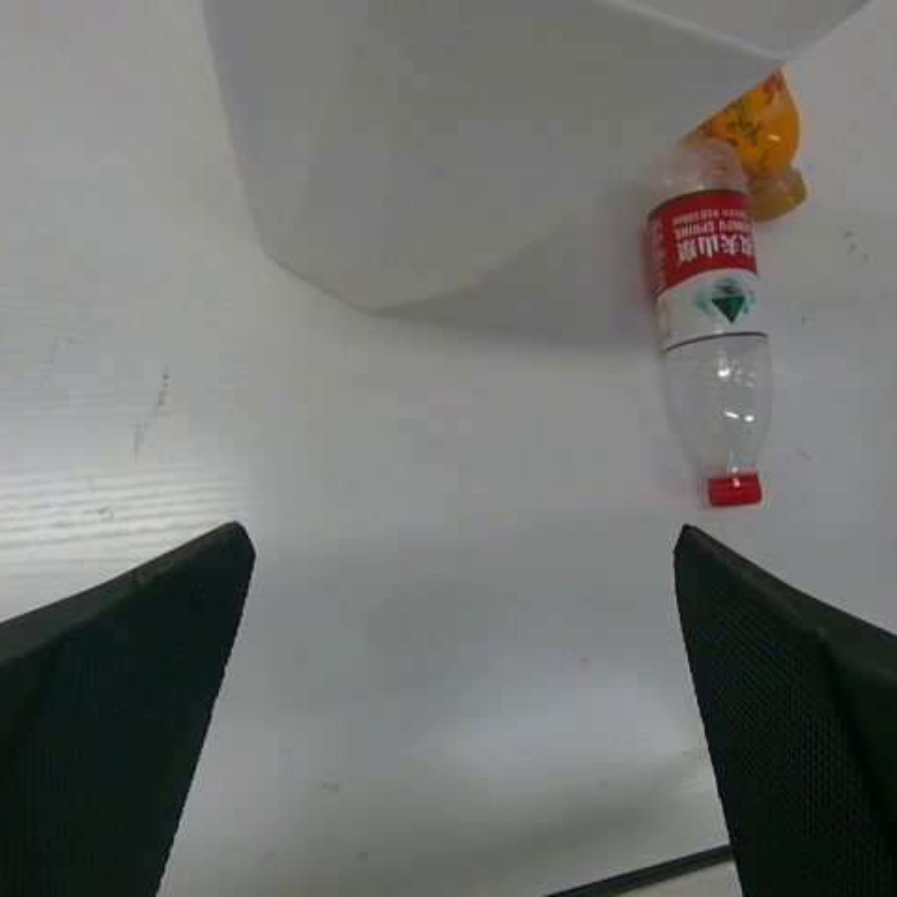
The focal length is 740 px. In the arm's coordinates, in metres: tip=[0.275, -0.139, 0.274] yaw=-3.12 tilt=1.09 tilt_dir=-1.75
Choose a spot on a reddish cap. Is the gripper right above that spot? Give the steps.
Reddish cap: pixel (731, 490)
Where the gripper would land: (302, 563)
Error right in the picture ≈ 0.245 m
Error up in the picture ≈ 0.048 m
Picture right, in the arm's axes = (cos(yaw), sin(yaw)) = (cos(-3.12), sin(-3.12)) = (-1.000, -0.022)
Picture up, in the arm's axes = (-sin(yaw), cos(yaw)) = (0.022, -1.000)
Move = error right × picture right + error up × picture up = 0.245 × (-1.000, -0.022) + 0.048 × (0.022, -1.000) = (-0.244, -0.053) m
Goal = tip + move = (0.275, -0.139) + (-0.244, -0.053) = (0.031, -0.192) m
Distance to move = √((-0.244)² + (-0.053)²) = 0.250 m
Lined up (within 0.02 m)? 0.250 ≥ 0.02, so no
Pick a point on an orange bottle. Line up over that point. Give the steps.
Orange bottle: pixel (759, 122)
Where the gripper would land: (302, 563)
Error right in the picture ≈ 0.259 m
Error up in the picture ≈ 0.280 m
Picture right, in the arm's axes = (cos(yaw), sin(yaw)) = (cos(-3.12), sin(-3.12)) = (-1.000, -0.022)
Picture up, in the arm's axes = (-sin(yaw), cos(yaw)) = (0.022, -1.000)
Move = error right × picture right + error up × picture up = 0.259 × (-1.000, -0.022) + 0.280 × (0.022, -1.000) = (-0.253, -0.286) m
Goal = tip + move = (0.275, -0.139) + (-0.253, -0.286) = (0.022, -0.425) m
Distance to move = √((-0.253)² + (-0.286)²) = 0.382 m
Lined up to begin with (within 0.02 m)? 0.382 ≥ 0.02, so no
